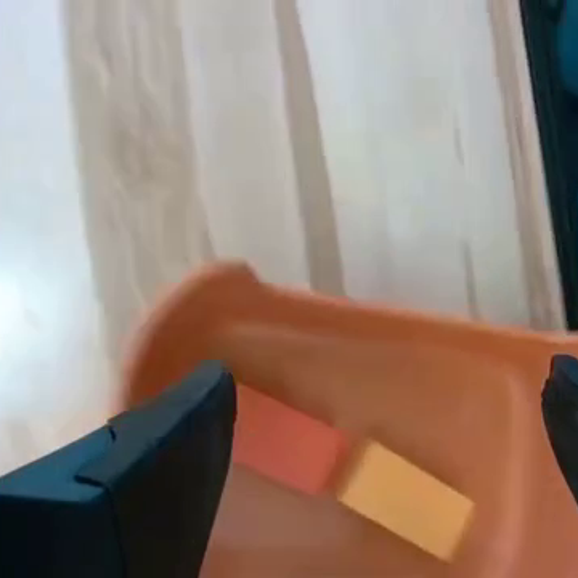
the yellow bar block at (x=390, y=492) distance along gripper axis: 9.3 cm
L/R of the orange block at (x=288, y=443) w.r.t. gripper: left
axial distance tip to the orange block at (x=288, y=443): 8.7 cm
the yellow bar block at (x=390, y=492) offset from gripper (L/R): 1.2 cm to the right
